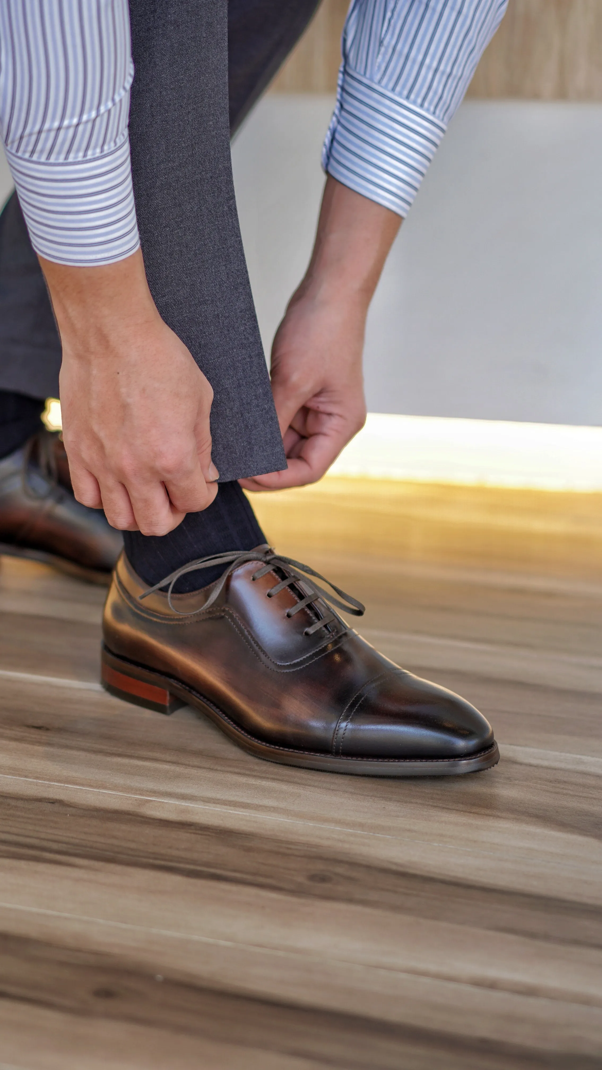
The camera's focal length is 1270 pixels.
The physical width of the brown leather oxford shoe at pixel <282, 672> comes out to 0.120 m.
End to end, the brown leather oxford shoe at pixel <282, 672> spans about 0.269 m.
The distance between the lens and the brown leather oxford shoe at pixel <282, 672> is 0.807 m.
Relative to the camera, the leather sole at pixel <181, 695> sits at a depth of 0.860 m.
